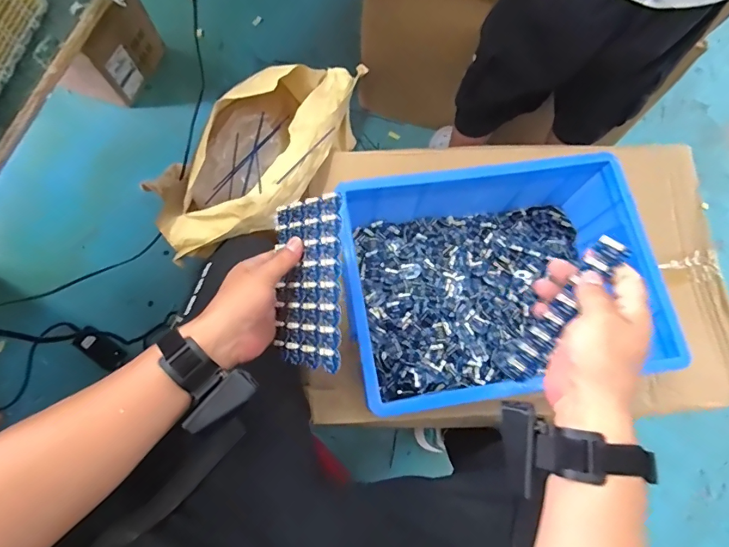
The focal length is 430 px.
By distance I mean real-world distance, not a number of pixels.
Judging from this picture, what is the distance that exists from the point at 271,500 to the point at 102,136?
103.7 centimetres

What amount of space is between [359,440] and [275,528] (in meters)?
0.436

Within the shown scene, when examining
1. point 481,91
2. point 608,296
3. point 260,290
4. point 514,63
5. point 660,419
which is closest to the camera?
point 608,296

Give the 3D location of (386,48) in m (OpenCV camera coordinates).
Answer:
(0.052, -0.540, 1.035)

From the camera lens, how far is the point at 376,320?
61.9cm

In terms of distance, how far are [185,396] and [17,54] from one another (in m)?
0.341

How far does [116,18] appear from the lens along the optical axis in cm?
101.3

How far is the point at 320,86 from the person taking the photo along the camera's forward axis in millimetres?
694

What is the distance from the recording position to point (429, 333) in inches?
23.96

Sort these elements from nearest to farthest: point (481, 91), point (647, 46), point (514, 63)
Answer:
point (647, 46), point (514, 63), point (481, 91)

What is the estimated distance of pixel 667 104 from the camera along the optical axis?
125.9 centimetres

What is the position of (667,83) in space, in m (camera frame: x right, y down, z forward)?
(0.599, -0.375, 0.851)

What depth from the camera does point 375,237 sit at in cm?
65.9

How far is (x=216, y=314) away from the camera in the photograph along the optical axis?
1.356 ft

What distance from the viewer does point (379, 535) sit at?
0.555 meters

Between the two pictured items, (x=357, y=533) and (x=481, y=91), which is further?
(x=481, y=91)

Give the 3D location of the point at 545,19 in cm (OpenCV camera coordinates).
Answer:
(27.6, -38.7, 65.7)

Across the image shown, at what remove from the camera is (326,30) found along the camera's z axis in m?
1.247

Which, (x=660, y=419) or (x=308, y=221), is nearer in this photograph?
(x=308, y=221)

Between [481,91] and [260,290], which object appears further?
[481,91]

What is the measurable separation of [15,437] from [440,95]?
3.555 feet

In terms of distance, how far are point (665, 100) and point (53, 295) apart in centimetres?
166.9

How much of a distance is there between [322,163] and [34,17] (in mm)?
393
